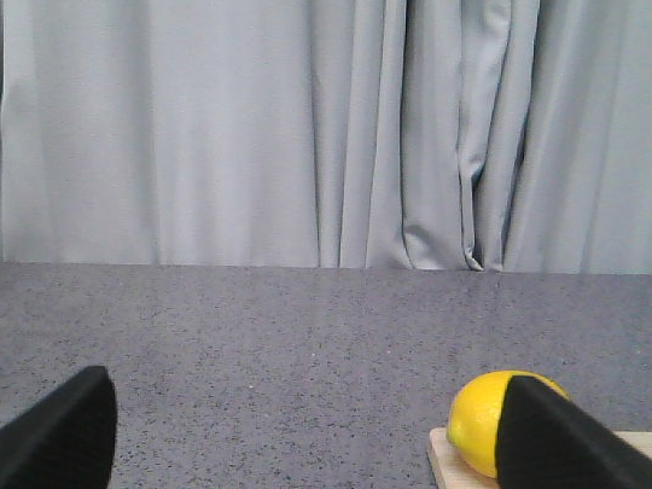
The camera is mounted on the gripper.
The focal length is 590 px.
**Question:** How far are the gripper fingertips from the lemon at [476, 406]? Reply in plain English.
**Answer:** 29.0 centimetres from the fingertips.

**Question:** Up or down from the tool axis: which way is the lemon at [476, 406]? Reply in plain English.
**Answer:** The gripper should go down.

